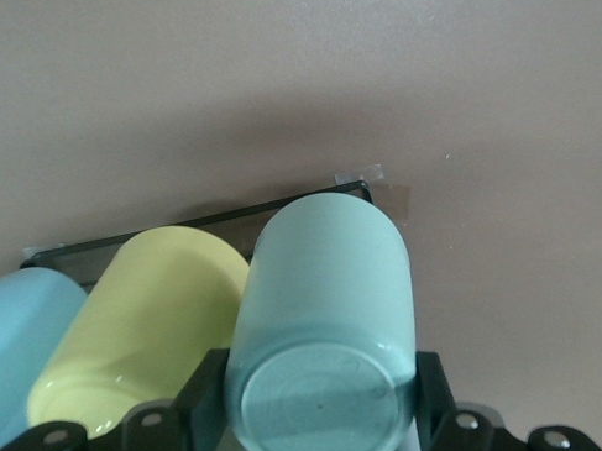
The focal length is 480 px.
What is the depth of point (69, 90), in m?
0.28
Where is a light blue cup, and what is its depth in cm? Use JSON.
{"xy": [9, 335], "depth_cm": 19.1}
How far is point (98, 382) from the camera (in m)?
0.15
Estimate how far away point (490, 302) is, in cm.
33.9
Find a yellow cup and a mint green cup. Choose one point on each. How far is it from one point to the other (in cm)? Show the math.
Yellow cup: pixel (146, 329), depth ≈ 16.5 cm
Mint green cup: pixel (320, 335), depth ≈ 12.6 cm
Difference across the image ≈ 6.4 cm
Depth difference = 16.5 − 12.6 = 3.9 cm
Distance = √(difference across the image² + depth difference²) = √(6.4² + 3.9²) = 7.5 cm
